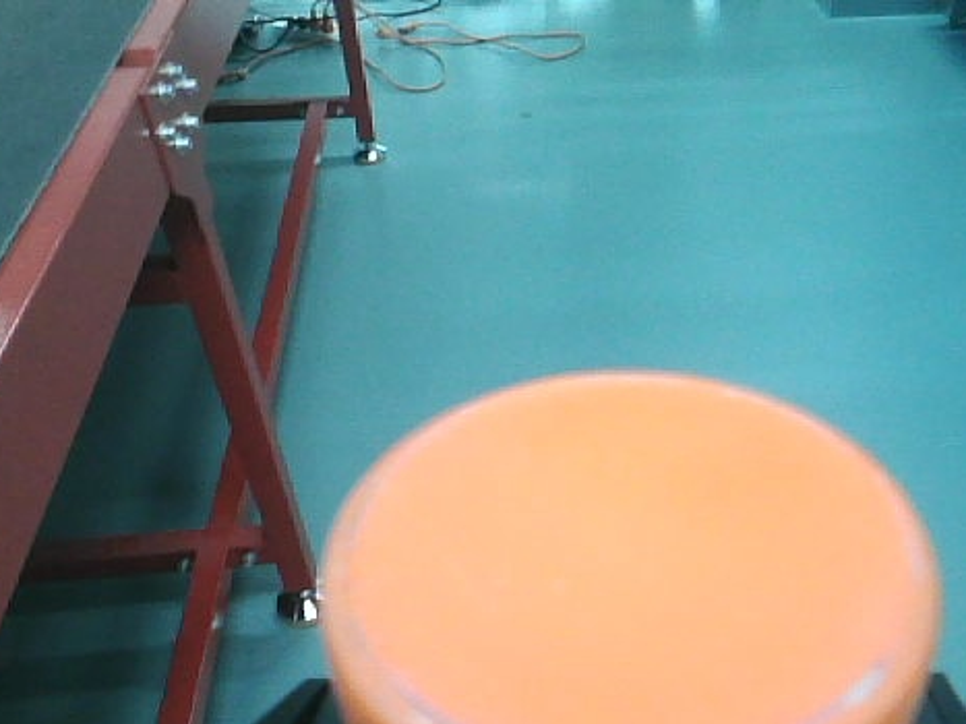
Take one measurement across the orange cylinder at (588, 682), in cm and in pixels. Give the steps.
Physical span ≈ 4.4 cm
Edge pixels: (336, 682), (925, 682)
Span in pixels = 925 - 336 = 589 px
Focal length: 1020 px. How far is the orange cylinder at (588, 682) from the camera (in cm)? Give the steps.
Distance = focal length × physical span / span in pixels = 1020 × 4.4 / 589 = 7.6 cm
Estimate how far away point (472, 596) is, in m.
0.08
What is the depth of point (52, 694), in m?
1.32
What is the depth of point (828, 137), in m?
2.39
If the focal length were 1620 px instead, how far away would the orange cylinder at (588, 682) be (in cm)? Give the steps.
Distance = focal length × physical span / span in pixels = 1620 × 4.4 / 589 = 12.1 cm
